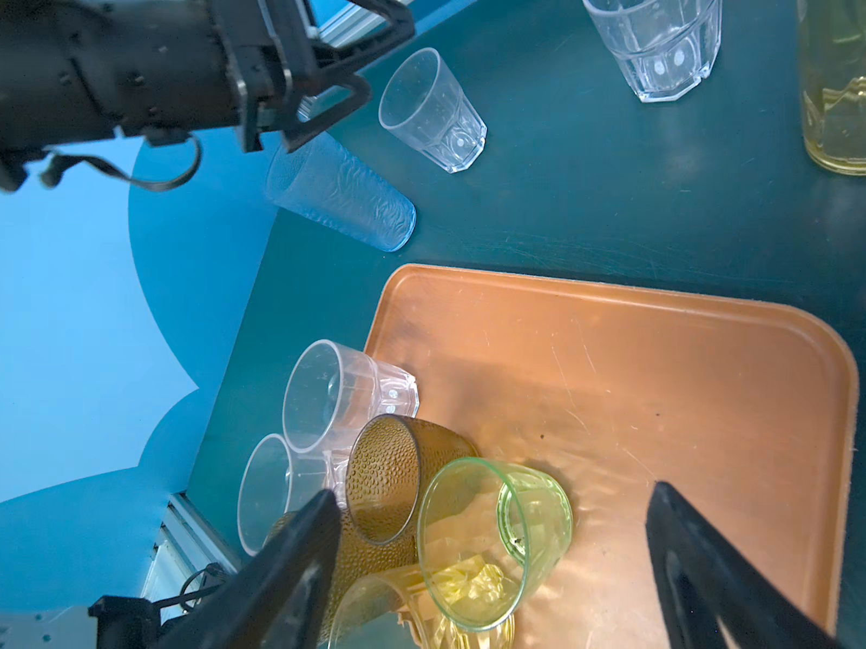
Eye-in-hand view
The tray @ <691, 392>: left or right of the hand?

right

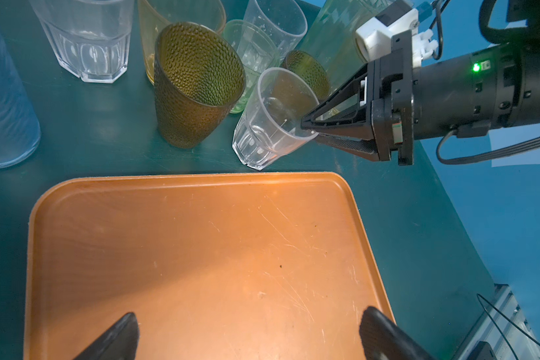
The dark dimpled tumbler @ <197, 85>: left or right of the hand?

left

